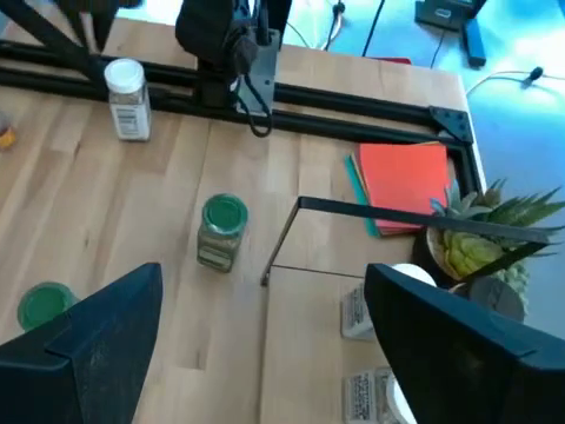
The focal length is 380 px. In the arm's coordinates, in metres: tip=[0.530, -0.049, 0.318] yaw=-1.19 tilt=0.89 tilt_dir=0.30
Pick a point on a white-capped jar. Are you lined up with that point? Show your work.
White-capped jar: pixel (126, 100)
Spot straight below the gripper: (208, 390)
Offset right in the picture ≈ -0.113 m
Offset up in the picture ≈ 0.306 m
Picture right, in the arm's axes = (cos(yaw), sin(yaw)) = (cos(-1.19), sin(-1.19)) = (0.372, -0.928)
Picture up, in the arm's axes = (-sin(yaw), cos(yaw)) = (0.928, 0.372)
Move = offset right * picture right + offset up * picture up = -0.113 * (0.372, -0.928) + 0.306 * (0.928, 0.372) = (0.242, 0.219) m
Goal = tip + move = (0.530, -0.049) + (0.242, 0.219) = (0.772, 0.170) m
Distance to move = sqrt(0.242^2 + 0.219^2) = 0.326 m
Lined up (within 0.02 m)? 0.326 >= 0.02, so no
